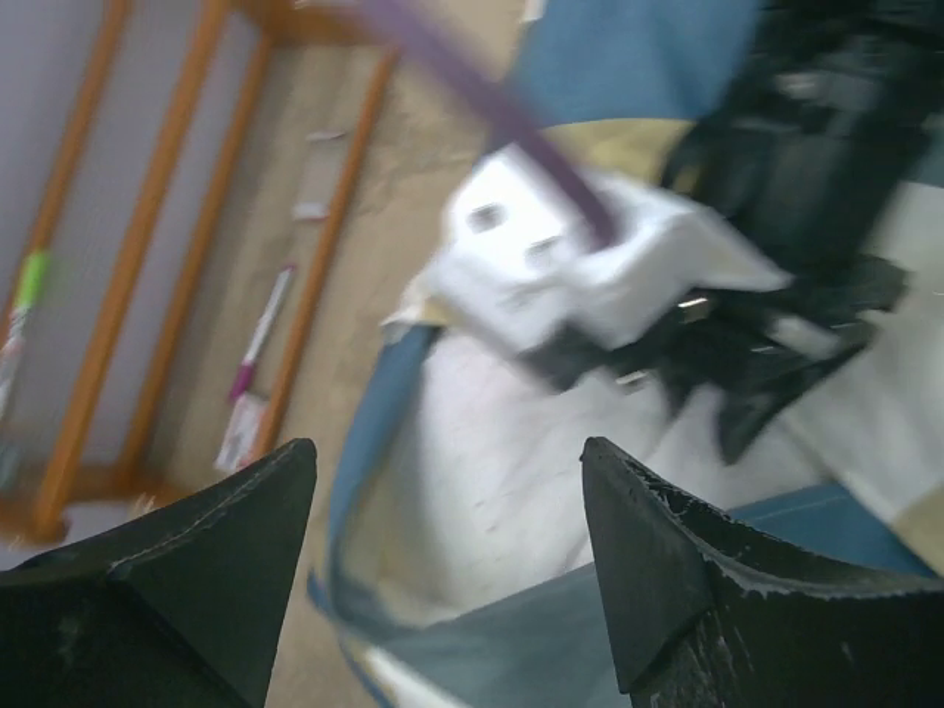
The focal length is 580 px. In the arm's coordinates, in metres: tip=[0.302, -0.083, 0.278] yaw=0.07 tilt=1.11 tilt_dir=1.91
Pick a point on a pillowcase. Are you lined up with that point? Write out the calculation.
Pillowcase: at (621, 68)
Going straight down, the gripper lands at: (652, 471)
Offset right in the image ~ 0.019 m, after correcting for the viewing angle (in raw pixels, the point is left of the landing spot)
Offset up in the image ~ 0.219 m
Image right, in the arm's axes = (cos(yaw), sin(yaw)) = (cos(0.07), sin(0.07)) = (0.998, 0.070)
Image up, in the arm's axes = (-sin(yaw), cos(yaw)) = (-0.070, 0.998)
Move = offset right * image right + offset up * image up = 0.019 * (0.998, 0.070) + 0.219 * (-0.070, 0.998) = (0.004, 0.220) m
Target = tip + move = (0.302, -0.083) + (0.004, 0.220) = (0.306, 0.137) m
Distance to move = sqrt(0.004**2 + 0.220**2) = 0.220 m
Lined up (within 0.02 m)? 0.220 >= 0.02, so no
